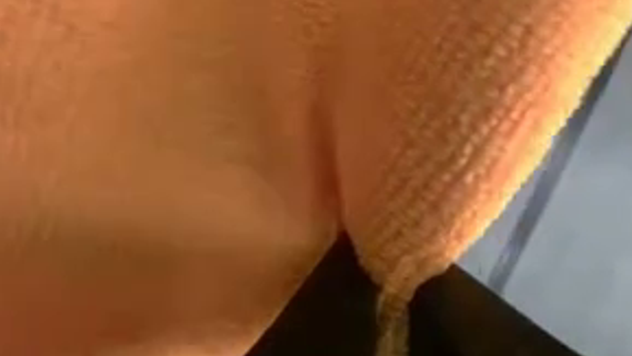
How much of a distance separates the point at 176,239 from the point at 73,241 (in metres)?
0.016

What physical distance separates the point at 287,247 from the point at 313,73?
0.028m

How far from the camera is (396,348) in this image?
9.1 cm

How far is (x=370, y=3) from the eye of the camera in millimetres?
101

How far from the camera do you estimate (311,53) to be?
107mm

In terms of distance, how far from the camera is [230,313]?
115 mm

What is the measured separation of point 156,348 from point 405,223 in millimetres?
46

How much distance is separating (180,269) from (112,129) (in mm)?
25

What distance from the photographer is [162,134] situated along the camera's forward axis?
112 mm

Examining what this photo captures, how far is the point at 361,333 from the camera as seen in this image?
76 mm

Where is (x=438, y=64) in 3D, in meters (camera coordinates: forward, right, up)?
(0.095, 0.017, 0.015)

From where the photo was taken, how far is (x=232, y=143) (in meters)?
0.113

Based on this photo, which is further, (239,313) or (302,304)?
(239,313)

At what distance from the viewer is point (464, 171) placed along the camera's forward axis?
3.79 inches

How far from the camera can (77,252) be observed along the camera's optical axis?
113mm

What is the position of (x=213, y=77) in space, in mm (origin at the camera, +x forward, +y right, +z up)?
(111, -16, 16)

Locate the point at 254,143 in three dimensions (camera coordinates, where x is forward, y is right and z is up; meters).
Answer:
(0.113, -0.010, 0.006)

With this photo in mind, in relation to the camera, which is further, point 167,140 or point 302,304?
point 167,140

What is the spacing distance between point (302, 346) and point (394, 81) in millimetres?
42
